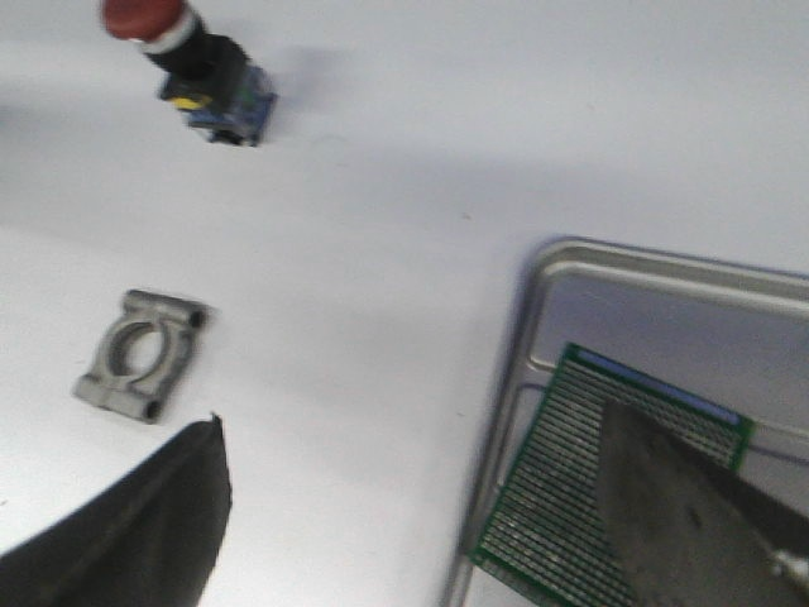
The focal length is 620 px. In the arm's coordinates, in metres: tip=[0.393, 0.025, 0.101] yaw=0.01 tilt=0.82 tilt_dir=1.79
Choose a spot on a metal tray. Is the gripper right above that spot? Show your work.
Metal tray: at (717, 329)
Spot straight below the gripper: (484, 514)
Gap right in the picture ≈ 0.083 m
Gap up in the picture ≈ 0.055 m
Picture right, in the arm's axes = (cos(yaw), sin(yaw)) = (cos(0.01), sin(0.01)) = (1.000, 0.010)
Picture up, in the arm's axes = (-sin(yaw), cos(yaw)) = (-0.010, 1.000)
Move = gap right × picture right + gap up × picture up = 0.083 × (1.000, 0.010) + 0.055 × (-0.010, 1.000) = (0.082, 0.056) m
Goal = tip + move = (0.393, 0.025) + (0.082, 0.056) = (0.475, 0.081) m
Length of the move = √(0.082² + 0.056²) = 0.099 m
Lined up (within 0.02 m)? 0.099 ≥ 0.02, so no
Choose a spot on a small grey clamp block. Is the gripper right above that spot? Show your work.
Small grey clamp block: at (110, 386)
Spot straight below the gripper: (484, 514)
Gap right in the picture ≈ -0.149 m
Gap up in the picture ≈ 0.055 m
Picture right, in the arm's axes = (cos(yaw), sin(yaw)) = (cos(0.01), sin(0.01)) = (1.000, 0.010)
Picture up, in the arm's axes = (-sin(yaw), cos(yaw)) = (-0.010, 1.000)
Move = gap right × picture right + gap up × picture up = -0.149 × (1.000, 0.010) + 0.055 × (-0.010, 1.000) = (-0.150, 0.054) m
Goal = tip + move = (0.393, 0.025) + (-0.150, 0.054) = (0.243, 0.079) m
Length of the move = √((-0.150)² + 0.054²) = 0.159 m
Lined up (within 0.02 m)? 0.159 ≥ 0.02, so no
